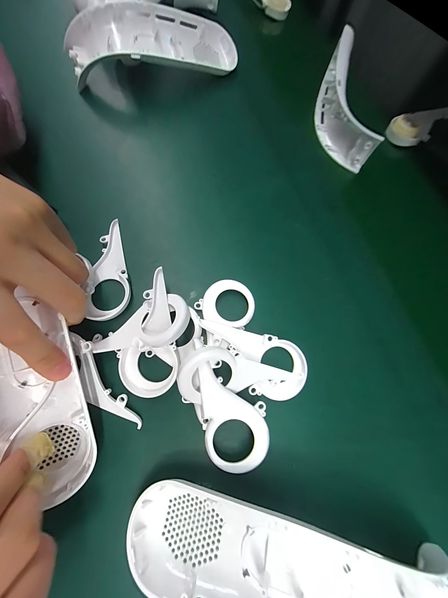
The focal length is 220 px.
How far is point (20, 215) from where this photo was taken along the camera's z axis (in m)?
0.119

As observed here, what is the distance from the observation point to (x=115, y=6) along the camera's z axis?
9.15 inches

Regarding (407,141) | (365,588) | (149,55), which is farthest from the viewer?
(407,141)

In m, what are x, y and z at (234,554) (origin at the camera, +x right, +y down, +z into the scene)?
(0.006, 0.152, 0.130)

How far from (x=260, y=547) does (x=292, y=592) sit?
2.3 centimetres

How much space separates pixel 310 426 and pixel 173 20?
457mm

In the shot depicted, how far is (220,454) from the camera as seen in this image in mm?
150

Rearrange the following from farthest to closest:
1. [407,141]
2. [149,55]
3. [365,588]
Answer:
[407,141], [149,55], [365,588]

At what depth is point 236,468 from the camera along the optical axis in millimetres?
148

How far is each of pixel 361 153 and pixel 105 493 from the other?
0.395 metres

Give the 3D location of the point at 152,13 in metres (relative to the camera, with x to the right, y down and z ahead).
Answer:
(-0.080, -0.320, 0.247)

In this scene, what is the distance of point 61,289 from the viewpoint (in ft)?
0.434

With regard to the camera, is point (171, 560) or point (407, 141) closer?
point (171, 560)

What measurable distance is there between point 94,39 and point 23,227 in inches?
11.20

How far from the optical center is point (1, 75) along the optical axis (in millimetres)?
185

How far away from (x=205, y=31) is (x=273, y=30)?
0.656 feet

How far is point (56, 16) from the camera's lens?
419 mm

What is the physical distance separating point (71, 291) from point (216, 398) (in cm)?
11.8

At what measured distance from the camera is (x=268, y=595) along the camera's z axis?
0.119m

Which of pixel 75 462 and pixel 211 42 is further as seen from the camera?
pixel 211 42

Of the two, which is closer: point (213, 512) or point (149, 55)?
point (213, 512)

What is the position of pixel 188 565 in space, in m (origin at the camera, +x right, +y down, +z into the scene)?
(-0.021, 0.159, 0.132)

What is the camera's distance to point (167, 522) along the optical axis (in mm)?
144
